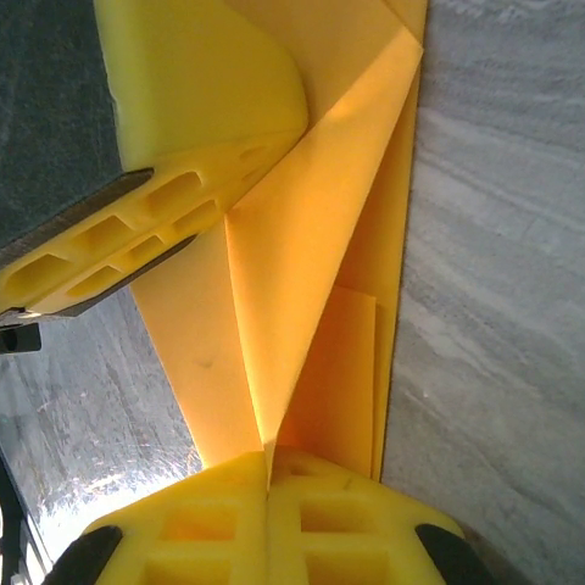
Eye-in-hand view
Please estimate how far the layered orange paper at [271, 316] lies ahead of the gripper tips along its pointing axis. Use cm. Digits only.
1.6
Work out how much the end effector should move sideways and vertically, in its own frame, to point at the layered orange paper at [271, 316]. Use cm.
right: 0.1, up: 2.6
